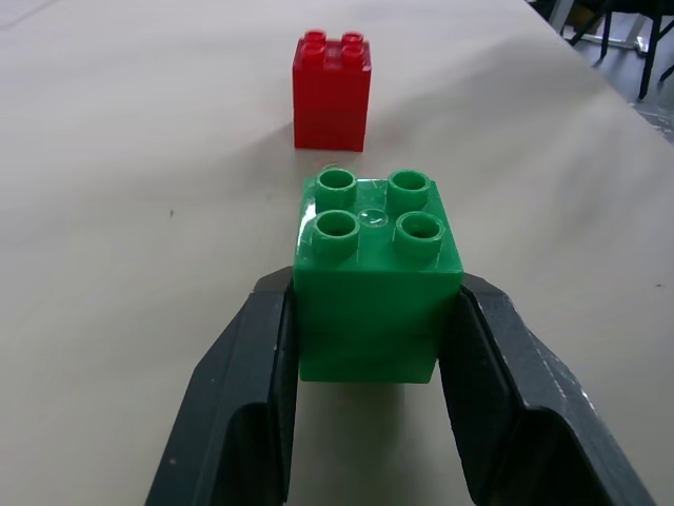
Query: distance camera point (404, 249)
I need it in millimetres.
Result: Approx. 80 millimetres
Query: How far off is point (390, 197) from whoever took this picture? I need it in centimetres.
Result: Approx. 9.5 centimetres
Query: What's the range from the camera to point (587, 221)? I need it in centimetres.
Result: Approx. 15.4 centimetres
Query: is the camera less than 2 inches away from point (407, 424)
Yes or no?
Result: No
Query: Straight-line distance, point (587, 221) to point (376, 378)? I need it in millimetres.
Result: Approx. 112 millimetres
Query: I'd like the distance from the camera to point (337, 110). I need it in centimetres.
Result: Approx. 17.4 centimetres
